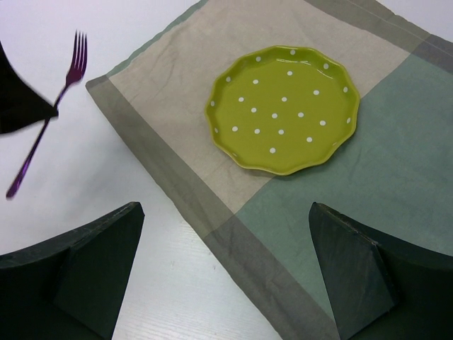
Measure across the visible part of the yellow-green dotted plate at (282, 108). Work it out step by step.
Real size ≈ 18.9 cm
Edge pixels: (211, 133), (354, 85)
Apparent size = √((354 - 211)² + (133 - 85)²) = 151 px
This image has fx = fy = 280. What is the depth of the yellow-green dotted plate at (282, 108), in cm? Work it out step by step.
Distance from the camera = focal length · real size / apparent size = 280 · 18.9 / 151 = 35.0 cm
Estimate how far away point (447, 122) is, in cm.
32.4
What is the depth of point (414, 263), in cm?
6.5
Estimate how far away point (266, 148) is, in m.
0.355
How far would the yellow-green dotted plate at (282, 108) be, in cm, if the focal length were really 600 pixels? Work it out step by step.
Distance from the camera = focal length · real size / apparent size = 600 · 18.9 / 151 = 75.1 cm
